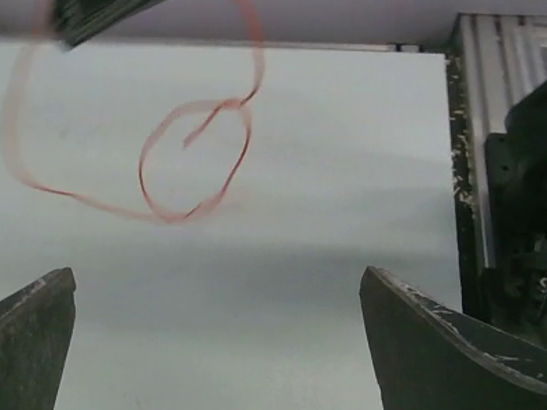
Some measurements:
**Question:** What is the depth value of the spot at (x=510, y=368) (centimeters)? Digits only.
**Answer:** 8.4

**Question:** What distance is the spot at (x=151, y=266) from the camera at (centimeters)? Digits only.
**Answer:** 54.8

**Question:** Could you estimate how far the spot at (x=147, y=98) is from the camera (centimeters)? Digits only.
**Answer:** 68.6

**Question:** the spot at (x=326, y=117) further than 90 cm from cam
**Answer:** no

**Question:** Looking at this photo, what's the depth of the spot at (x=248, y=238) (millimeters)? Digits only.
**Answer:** 564

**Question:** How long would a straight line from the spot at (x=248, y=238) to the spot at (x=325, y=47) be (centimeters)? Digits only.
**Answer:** 32.8

